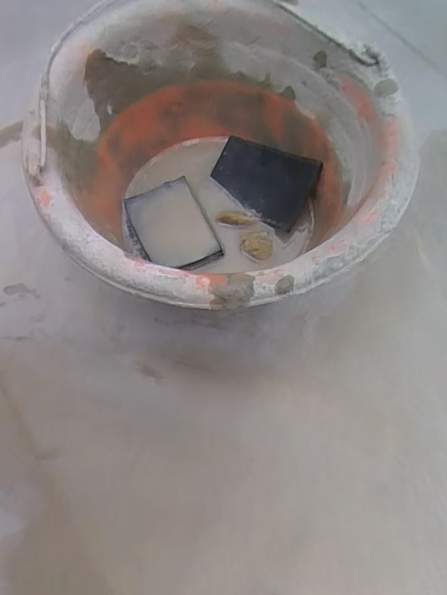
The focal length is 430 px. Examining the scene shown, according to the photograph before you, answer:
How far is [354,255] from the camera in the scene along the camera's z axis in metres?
0.249

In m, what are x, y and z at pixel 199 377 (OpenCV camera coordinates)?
(-0.022, 0.071, 0.382)

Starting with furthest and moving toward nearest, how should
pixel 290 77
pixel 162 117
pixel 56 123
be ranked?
1. pixel 162 117
2. pixel 290 77
3. pixel 56 123

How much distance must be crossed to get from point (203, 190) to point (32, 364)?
221 millimetres

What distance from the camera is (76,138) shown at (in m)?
0.319

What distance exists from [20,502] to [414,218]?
17.44 inches

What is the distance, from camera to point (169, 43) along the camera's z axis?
0.349m

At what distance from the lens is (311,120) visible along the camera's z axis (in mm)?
369

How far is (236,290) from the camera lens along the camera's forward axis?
237 mm

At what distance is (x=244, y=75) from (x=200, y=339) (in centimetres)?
23.8

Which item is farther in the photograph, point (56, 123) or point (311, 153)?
point (311, 153)

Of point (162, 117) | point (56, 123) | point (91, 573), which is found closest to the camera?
point (56, 123)

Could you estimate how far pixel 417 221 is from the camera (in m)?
0.444

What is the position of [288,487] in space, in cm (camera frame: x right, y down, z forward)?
(5.3, 15.3, 34.7)

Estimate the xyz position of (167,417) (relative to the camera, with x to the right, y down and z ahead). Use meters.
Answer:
(-0.048, 0.103, 0.368)

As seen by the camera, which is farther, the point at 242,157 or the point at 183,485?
the point at 242,157

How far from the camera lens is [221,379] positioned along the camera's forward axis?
38.3 cm

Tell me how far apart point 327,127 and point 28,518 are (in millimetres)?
393

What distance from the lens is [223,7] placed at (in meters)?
0.337

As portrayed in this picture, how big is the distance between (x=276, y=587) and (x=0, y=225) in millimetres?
405

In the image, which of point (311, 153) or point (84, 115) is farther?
point (311, 153)

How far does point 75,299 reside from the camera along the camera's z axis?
404mm

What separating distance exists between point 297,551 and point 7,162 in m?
0.459
